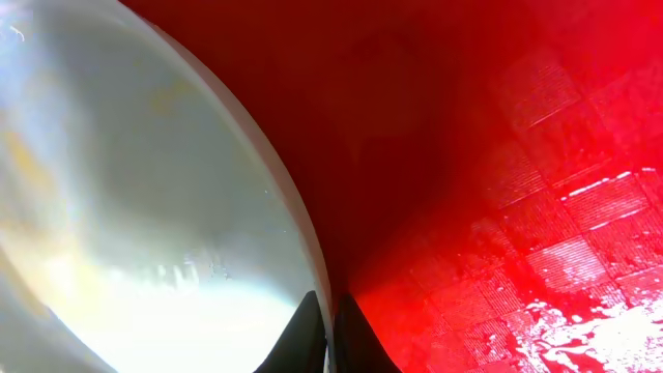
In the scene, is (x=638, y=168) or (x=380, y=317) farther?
(x=380, y=317)

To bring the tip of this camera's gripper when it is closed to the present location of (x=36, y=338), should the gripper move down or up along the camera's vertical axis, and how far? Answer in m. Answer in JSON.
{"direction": "down", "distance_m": 0.030}

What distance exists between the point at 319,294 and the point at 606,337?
0.233ft

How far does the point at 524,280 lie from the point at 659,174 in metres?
0.035

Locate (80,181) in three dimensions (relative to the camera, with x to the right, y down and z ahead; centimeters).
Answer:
(-8.3, -0.1, 11.2)

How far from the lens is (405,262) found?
0.299 ft

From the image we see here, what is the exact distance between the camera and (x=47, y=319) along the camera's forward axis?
143 mm

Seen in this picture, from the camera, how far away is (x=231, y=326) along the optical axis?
0.377ft

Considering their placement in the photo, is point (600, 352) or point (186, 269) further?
point (186, 269)

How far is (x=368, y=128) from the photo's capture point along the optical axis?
0.082 meters

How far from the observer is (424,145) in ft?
0.259

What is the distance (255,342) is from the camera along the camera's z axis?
0.116m

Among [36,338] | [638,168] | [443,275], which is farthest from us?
[36,338]

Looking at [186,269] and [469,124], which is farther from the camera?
[186,269]

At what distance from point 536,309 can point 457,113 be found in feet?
0.174

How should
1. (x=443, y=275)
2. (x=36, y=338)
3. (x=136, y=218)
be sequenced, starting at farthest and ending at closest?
(x=36, y=338)
(x=136, y=218)
(x=443, y=275)

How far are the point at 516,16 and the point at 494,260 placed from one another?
55 millimetres

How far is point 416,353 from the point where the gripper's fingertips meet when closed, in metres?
0.032

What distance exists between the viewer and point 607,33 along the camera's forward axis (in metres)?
0.061

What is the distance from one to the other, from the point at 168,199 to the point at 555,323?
0.369 feet

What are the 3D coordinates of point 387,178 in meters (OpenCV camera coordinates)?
(0.015, -0.002, 0.085)

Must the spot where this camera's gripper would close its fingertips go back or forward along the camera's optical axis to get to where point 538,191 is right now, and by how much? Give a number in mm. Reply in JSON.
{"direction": "back", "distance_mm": 21}

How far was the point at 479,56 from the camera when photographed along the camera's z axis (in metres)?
0.069

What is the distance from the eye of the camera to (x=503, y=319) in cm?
8.7

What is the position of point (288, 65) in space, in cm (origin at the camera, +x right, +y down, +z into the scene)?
(-1.0, -3.0, 8.3)

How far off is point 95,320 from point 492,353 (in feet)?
0.477

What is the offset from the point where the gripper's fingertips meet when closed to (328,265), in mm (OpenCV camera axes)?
(0, -11, 3)
